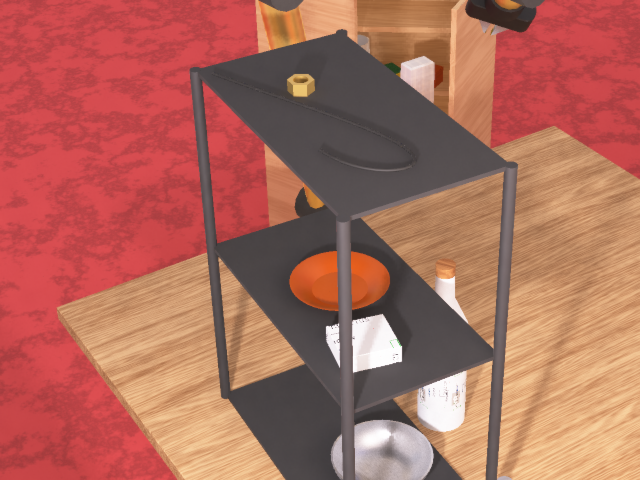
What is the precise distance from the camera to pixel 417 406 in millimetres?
2113

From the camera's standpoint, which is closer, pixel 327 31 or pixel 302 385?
pixel 302 385

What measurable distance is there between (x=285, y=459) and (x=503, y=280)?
538 millimetres

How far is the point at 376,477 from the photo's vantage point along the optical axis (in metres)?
1.97

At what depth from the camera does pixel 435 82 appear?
360.0 cm

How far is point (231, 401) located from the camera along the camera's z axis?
6.984ft

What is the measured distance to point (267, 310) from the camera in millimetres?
1837

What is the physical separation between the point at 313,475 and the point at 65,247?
224.3 centimetres

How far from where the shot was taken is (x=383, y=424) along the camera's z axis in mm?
2017

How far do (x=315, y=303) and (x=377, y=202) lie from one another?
0.35 metres

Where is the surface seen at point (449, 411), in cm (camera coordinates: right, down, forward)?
(20.4, 27.0, 204.0)

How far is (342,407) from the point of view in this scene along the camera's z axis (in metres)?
1.65

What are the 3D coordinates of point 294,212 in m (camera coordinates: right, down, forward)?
(-0.075, -0.081, 3.804)

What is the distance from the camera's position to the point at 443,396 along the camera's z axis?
2021mm

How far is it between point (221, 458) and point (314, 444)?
14.7 cm

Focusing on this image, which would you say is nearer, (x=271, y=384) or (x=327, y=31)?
(x=271, y=384)

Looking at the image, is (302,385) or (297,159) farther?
(302,385)
